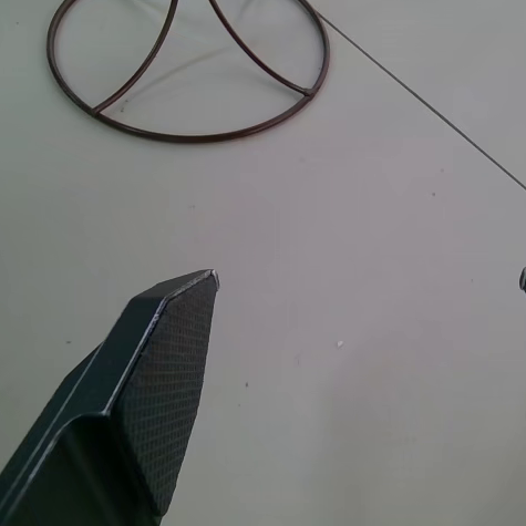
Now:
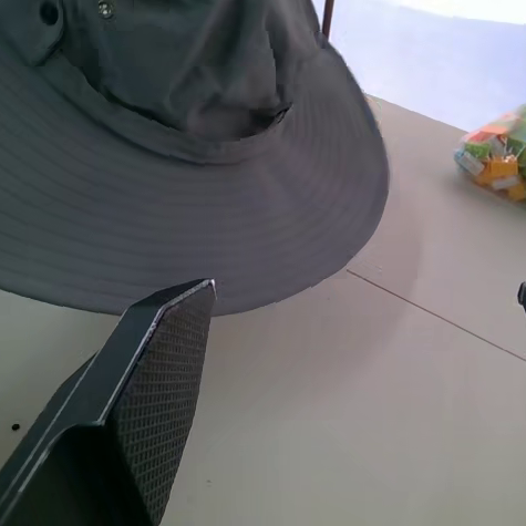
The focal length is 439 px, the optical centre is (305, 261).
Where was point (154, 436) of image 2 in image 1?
on the gripper
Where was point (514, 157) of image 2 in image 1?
out of view
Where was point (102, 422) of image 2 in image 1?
on the gripper
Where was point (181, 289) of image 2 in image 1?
on the gripper
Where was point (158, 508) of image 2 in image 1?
on the gripper
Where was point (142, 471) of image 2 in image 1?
on the gripper
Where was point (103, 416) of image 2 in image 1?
on the gripper
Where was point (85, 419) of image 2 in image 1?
on the gripper
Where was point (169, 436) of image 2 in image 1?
on the gripper
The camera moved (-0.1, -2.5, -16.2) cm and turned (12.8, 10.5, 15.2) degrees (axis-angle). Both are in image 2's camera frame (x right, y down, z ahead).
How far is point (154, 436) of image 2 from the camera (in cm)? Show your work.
Match in image 1: it moves with the camera, so can't triangulate
Depth by eye ≈ 6.7 cm
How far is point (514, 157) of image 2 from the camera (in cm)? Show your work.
Match in image 1: out of view, so can't triangulate
Depth by eye ≈ 50.1 cm
